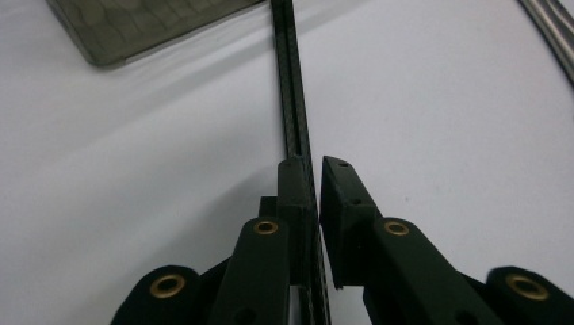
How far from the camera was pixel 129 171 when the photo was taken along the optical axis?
124 mm

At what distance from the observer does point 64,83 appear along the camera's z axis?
13.7 centimetres

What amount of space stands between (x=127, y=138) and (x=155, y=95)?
25 mm

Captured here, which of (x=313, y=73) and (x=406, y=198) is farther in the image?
(x=313, y=73)

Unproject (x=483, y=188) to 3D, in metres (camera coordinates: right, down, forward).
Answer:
(0.094, 0.013, 0.140)

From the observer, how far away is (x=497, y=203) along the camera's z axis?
0.449 ft

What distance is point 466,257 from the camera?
0.409 ft

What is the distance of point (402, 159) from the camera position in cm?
14.1

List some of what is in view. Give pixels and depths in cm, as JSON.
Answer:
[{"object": "black chopstick", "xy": [291, 102], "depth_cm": 14.7}]

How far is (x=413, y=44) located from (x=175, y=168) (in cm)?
15.2

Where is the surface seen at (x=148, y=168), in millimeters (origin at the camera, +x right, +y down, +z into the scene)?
(-60, 3, 126)

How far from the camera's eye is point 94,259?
0.11m

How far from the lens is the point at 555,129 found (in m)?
0.16

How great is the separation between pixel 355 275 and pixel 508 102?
0.15 metres

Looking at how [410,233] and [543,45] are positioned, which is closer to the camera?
[410,233]

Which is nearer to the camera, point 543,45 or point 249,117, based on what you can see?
point 249,117

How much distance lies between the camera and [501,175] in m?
0.14

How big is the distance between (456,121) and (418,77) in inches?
1.24
